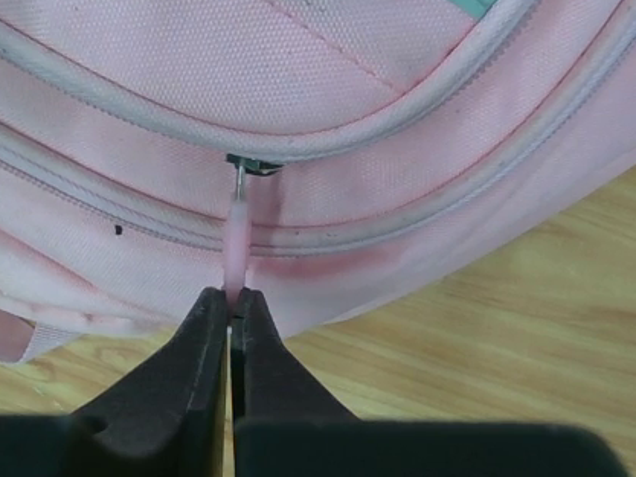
[request] How far is point (496,35) to point (449,316)? In inches, please.
[reply] approx. 6.3 inches
[request] Guess how far point (305,287) is from the lens. In inches, please.
[reply] approx. 6.5 inches
[request] Tell me how far into the scene point (496,35) sits, measured from the camera. In inches, please.
[reply] approx. 4.7 inches
[request] what is distance of point (467,211) to the camera
In inches, please.
[reply] approx. 6.4 inches
